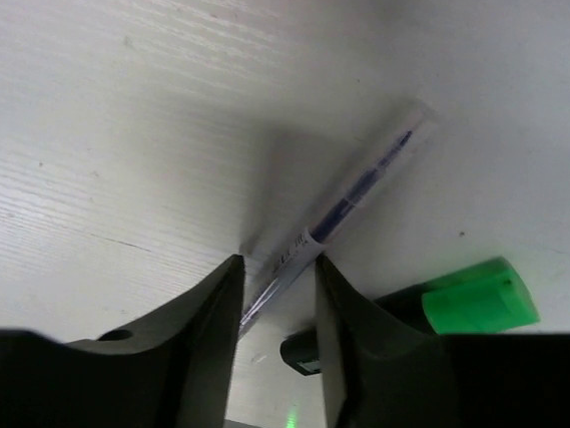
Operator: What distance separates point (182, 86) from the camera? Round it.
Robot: 11 cm.
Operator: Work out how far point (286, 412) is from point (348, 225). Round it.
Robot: 17 cm.
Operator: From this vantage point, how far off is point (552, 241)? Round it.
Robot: 12 cm.
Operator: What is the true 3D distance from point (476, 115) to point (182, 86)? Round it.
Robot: 8 cm.
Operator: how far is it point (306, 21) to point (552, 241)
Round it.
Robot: 10 cm.
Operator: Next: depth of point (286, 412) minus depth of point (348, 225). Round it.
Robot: 11 cm.
